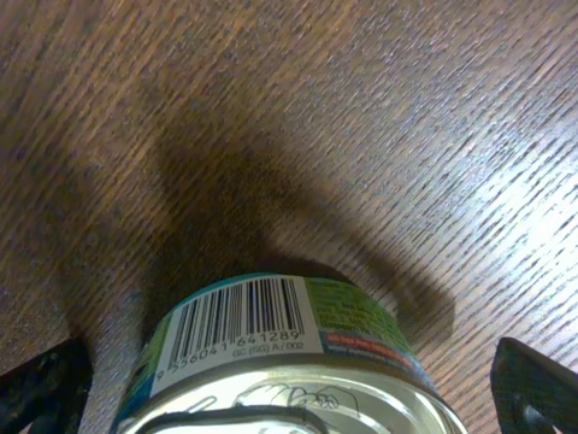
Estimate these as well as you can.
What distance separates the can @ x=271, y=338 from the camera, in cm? 7
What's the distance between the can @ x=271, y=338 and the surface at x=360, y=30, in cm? 6
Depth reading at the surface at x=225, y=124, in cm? 8
